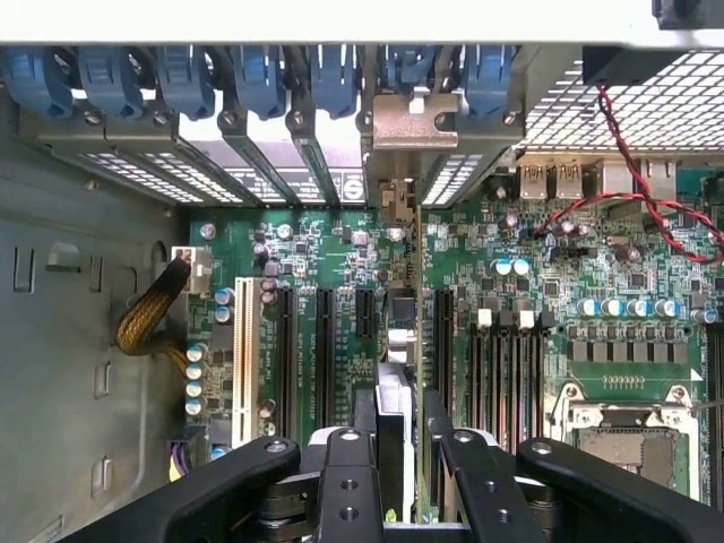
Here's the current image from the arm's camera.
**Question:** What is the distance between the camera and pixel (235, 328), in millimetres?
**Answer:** Roughly 223 mm from the viewpoint.

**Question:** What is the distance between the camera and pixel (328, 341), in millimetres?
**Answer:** Roughly 228 mm from the viewpoint.

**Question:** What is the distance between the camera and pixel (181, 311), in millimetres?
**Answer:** Roughly 234 mm from the viewpoint.

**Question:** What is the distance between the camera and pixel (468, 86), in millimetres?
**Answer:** Roughly 115 mm from the viewpoint.

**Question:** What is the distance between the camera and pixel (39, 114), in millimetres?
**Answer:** Roughly 129 mm from the viewpoint.

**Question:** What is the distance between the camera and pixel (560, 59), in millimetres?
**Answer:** Roughly 122 mm from the viewpoint.

